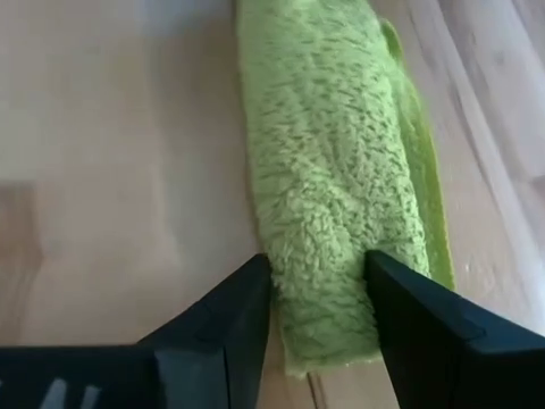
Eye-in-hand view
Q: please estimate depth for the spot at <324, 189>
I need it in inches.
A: 3.9 in
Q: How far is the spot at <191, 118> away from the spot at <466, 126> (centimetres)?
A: 9.8 cm
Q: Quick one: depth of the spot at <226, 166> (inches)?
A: 4.4 in
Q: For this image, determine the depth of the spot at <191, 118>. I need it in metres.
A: 0.114 m
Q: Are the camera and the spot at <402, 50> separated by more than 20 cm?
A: nope
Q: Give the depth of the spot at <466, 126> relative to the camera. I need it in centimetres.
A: 13.2 cm
